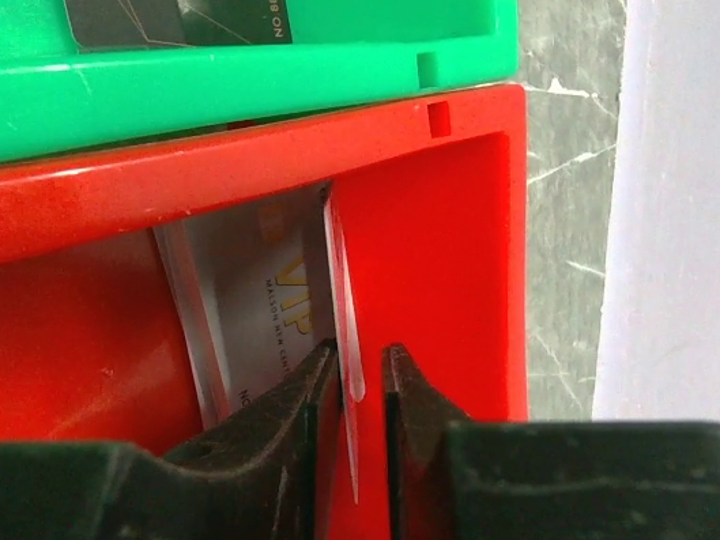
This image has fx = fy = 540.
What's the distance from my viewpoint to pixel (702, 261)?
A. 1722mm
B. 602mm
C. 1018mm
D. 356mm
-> D
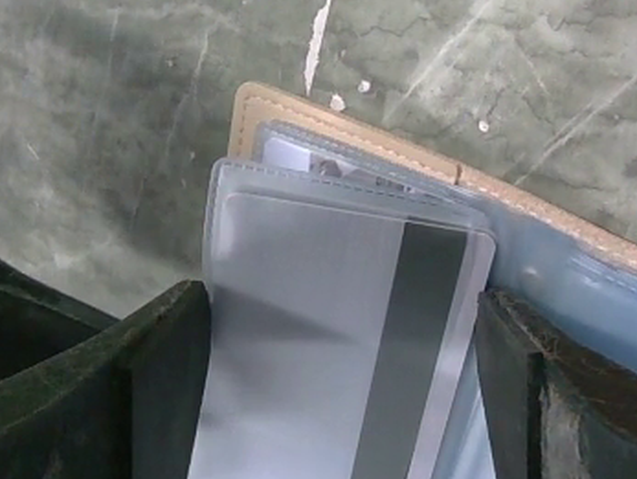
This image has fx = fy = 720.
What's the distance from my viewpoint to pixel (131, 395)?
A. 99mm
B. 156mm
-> A
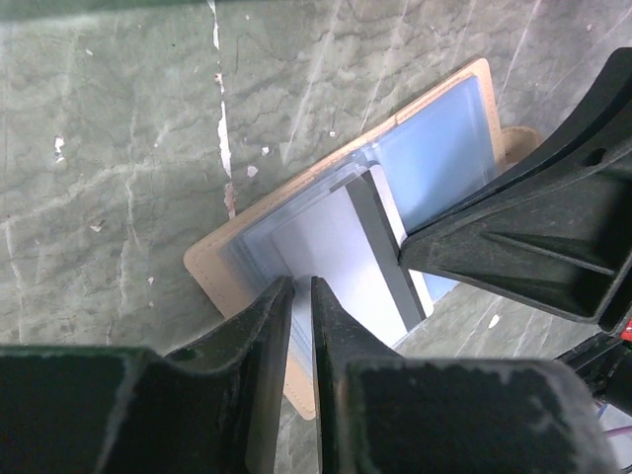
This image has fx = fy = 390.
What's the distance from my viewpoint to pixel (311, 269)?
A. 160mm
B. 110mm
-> A
